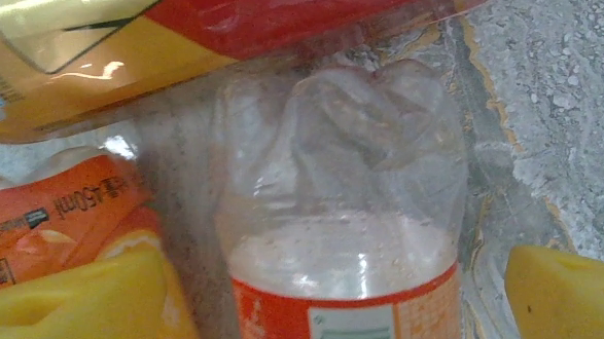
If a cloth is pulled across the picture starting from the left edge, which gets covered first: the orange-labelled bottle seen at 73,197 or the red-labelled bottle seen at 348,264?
the orange-labelled bottle
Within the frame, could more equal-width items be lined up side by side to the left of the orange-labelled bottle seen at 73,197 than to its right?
no
